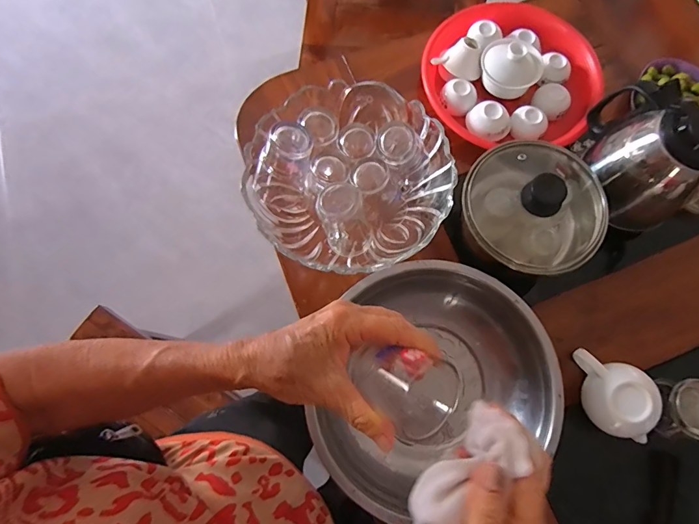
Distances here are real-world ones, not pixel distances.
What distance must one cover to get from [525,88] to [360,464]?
0.535 meters

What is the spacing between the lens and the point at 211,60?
4.965 feet

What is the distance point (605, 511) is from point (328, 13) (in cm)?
120.9

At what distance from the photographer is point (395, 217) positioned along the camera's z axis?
493mm

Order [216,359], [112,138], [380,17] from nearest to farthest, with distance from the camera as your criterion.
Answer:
[216,359], [380,17], [112,138]

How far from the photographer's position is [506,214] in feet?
1.539

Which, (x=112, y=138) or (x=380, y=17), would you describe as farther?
(x=112, y=138)

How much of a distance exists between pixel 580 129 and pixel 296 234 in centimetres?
41.3

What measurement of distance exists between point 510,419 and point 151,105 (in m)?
1.575

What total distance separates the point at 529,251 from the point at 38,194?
157.5cm

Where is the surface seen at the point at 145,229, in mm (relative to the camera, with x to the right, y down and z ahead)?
(-653, -106, 1372)

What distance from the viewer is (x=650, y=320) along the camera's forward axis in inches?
19.24

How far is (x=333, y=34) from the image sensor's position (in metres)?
1.135

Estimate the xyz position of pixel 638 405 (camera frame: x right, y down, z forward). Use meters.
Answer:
(0.307, 0.152, 0.410)

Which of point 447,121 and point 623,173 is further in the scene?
point 447,121

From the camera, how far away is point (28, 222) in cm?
142.8

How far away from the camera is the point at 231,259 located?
1265 millimetres

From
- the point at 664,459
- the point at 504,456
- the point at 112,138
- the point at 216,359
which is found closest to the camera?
the point at 504,456

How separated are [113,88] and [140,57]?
0.152 m

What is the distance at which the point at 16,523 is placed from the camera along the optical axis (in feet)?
0.831

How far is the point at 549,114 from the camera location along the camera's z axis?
1.856ft

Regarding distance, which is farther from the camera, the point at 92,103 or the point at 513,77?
the point at 92,103

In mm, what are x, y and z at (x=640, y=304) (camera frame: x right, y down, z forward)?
(374, 55, 495)
